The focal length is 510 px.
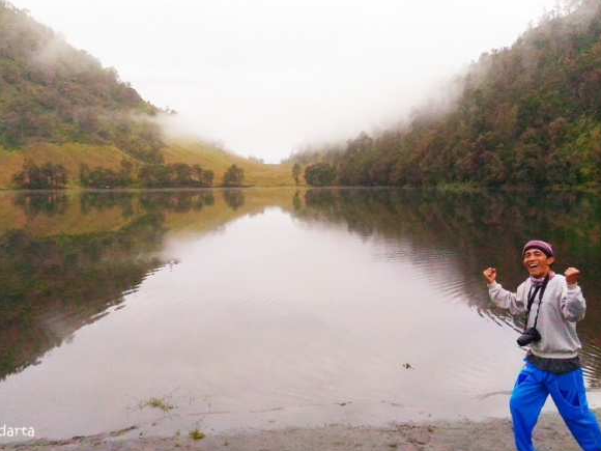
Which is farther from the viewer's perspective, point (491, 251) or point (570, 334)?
point (491, 251)

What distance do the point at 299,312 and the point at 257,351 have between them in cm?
453

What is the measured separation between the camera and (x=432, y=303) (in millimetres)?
18687

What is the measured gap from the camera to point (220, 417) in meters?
9.63

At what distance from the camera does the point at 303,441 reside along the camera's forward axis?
804 centimetres

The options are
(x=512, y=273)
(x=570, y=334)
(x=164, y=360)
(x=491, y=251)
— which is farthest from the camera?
(x=491, y=251)

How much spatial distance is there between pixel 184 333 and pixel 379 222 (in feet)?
116

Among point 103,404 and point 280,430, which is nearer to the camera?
point 280,430

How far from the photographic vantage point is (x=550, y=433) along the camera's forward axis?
7911mm

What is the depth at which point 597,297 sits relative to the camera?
18.4m

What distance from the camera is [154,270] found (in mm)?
25012

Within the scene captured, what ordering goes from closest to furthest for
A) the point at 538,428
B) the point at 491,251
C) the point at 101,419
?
the point at 538,428 → the point at 101,419 → the point at 491,251

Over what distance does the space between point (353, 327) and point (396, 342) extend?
1961 millimetres

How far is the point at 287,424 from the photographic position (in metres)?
9.29

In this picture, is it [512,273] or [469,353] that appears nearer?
[469,353]

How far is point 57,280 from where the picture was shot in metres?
22.6

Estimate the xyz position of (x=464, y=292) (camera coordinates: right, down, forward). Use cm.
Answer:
(626, 257, 1988)

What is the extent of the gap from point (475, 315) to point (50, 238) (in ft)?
105

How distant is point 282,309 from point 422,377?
7435 millimetres

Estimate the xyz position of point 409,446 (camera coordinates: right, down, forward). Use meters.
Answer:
(1.60, 3.25, 7.67)

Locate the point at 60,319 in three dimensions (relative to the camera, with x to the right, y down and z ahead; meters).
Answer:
(-7.85, 3.09, 16.53)

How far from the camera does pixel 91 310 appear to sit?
17.7 m

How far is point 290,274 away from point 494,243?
1452 cm
